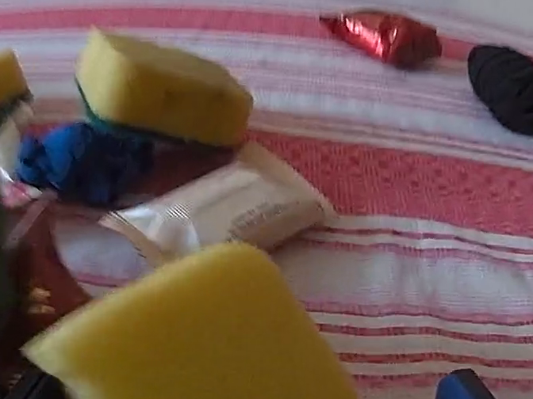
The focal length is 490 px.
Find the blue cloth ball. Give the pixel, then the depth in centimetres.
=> (85, 163), 19 cm
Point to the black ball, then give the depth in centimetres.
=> (517, 88), 24 cm
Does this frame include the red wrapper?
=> Yes.
